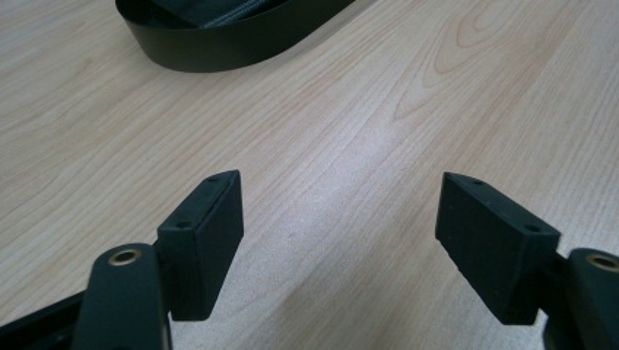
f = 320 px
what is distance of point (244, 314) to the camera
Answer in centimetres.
12.1 centimetres
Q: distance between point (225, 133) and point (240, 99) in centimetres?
2.7 centimetres
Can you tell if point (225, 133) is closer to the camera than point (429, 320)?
no
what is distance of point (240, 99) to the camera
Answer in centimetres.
19.3 centimetres
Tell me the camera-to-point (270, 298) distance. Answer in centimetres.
12.4 centimetres
